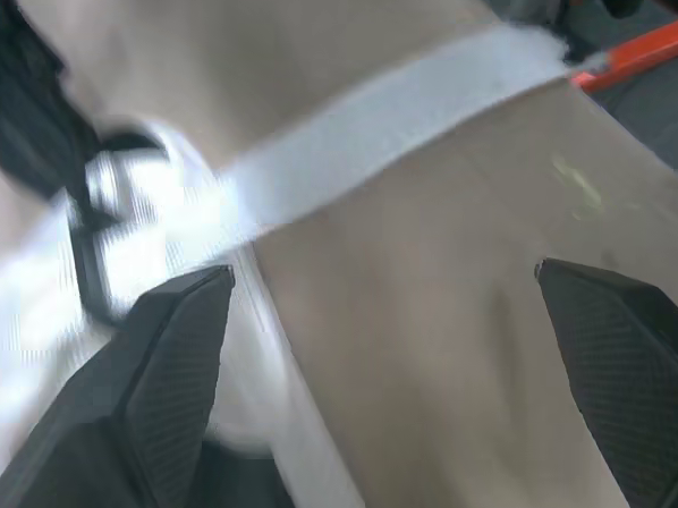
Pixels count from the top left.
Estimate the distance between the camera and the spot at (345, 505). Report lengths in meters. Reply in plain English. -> Approximately 0.125 meters.
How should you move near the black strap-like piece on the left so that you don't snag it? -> Move slowly and keep your fingers clear of its loops unless you mean to grasp it.
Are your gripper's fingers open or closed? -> Your gripper's fingers are open, with a wide gap between them.
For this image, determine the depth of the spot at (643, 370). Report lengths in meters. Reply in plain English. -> Looks like 0.065 meters.
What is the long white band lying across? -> The brown surface
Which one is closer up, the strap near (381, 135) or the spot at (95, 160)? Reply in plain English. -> The strap near (381, 135), it seems.
